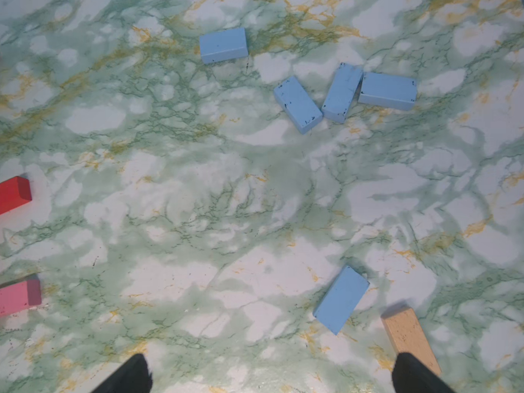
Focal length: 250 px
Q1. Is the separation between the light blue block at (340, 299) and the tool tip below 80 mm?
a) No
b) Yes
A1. a)

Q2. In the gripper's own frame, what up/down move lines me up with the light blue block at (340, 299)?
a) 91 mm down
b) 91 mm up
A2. a)

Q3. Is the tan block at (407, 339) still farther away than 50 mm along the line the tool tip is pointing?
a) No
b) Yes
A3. b)

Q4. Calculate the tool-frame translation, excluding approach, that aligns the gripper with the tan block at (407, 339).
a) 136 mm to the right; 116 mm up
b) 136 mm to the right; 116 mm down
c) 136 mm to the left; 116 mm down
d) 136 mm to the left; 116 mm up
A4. b)

